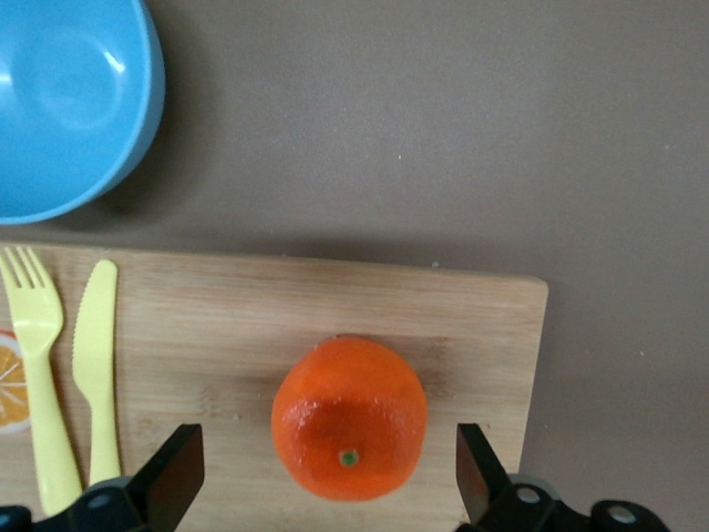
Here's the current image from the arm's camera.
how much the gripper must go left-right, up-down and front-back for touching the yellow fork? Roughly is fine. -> 0.16 meters left, then 0.01 meters up, then 0.06 meters forward
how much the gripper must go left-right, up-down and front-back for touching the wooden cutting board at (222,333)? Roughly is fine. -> 0.06 meters left, then 0.02 meters up, then 0.07 meters forward
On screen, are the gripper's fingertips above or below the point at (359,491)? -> above
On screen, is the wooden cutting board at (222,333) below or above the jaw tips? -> above
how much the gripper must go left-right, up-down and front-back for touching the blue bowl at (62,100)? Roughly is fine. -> 0.14 meters left, then 0.14 meters up, then 0.06 meters forward
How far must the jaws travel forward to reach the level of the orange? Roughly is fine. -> 0.02 meters
